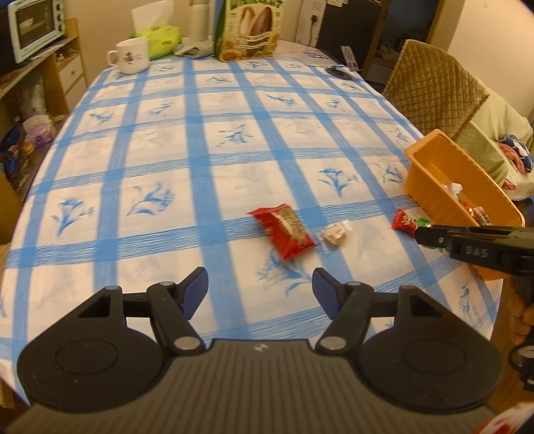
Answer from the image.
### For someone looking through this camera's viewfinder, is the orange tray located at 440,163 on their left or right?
right

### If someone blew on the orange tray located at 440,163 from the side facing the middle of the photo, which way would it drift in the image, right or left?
right

